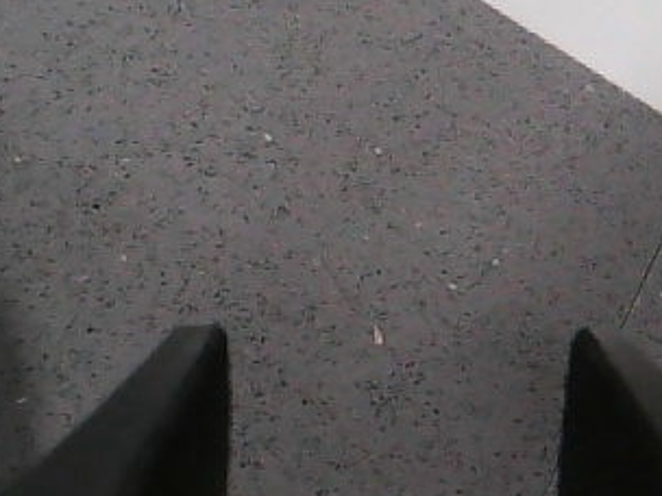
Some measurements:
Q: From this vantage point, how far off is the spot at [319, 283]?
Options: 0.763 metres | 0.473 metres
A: 0.473 metres
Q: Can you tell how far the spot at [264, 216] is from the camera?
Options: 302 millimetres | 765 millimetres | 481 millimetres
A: 481 millimetres
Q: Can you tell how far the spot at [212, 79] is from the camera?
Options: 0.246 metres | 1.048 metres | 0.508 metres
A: 0.508 metres
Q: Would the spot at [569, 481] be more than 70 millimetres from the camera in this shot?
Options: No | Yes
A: Yes
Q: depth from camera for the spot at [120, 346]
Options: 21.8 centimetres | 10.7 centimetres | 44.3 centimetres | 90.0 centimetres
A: 44.3 centimetres
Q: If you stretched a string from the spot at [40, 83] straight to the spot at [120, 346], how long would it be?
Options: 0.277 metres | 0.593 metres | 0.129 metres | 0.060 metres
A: 0.129 metres
